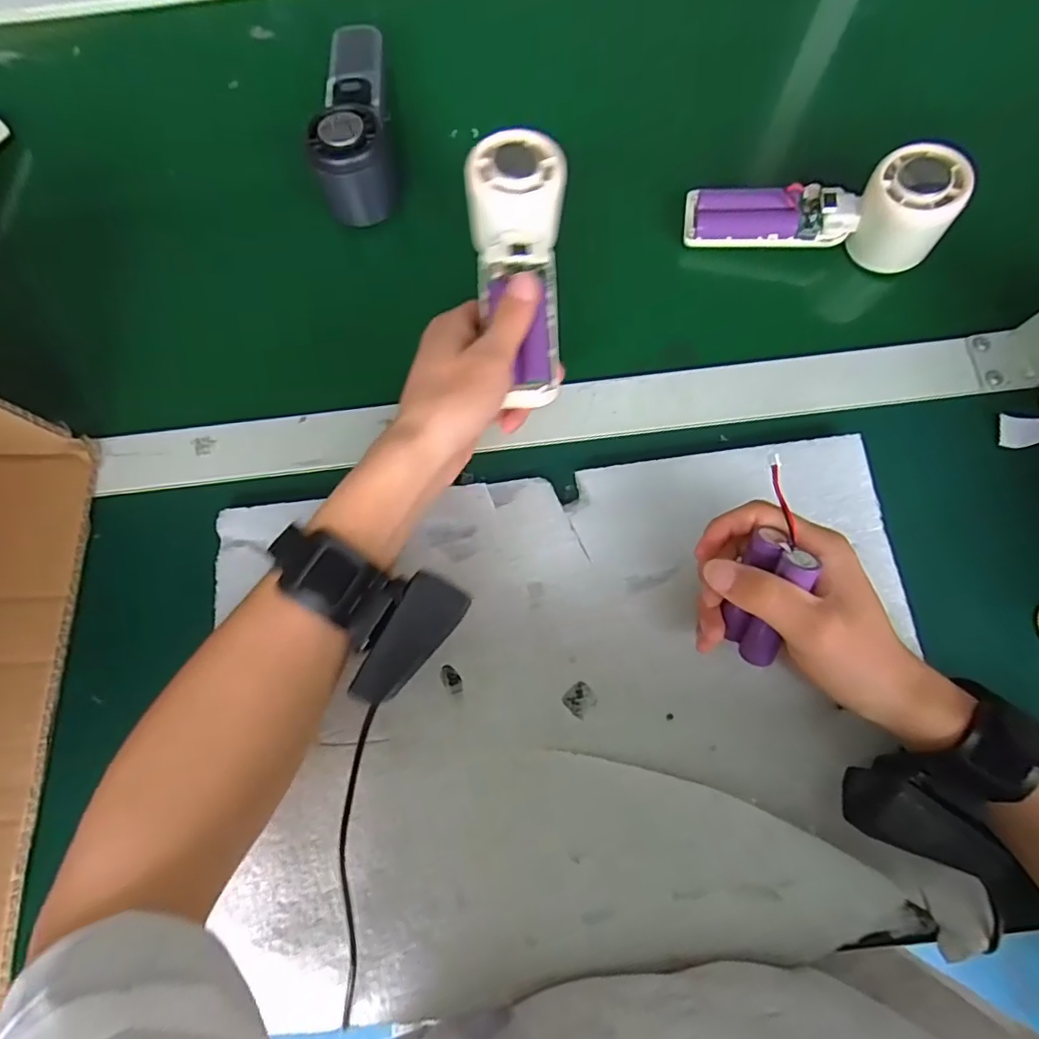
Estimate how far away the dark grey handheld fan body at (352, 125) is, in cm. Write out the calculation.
Endpoints: (338, 27), (358, 227)
Real size ≈ 14.8 cm
Apparent size = sqrt((358 - 338)^2 + (227 - 27)^2) = 201 px
Focal length ≈ 570 px
Distance from the camera = focal length * real size / apparent size = 570 * 14.8 / 201 = 42.0 cm
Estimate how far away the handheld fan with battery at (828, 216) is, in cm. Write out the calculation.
Endpoints: (684, 244), (975, 182)
Real size ≈ 20.5 cm
Apparent size = sqrt((975 - 684)^2 + (244 - 182)^2) = 298 px
Distance from the camera = focal length * real size / apparent size = 570 * 20.5 / 298 = 39.2 cm
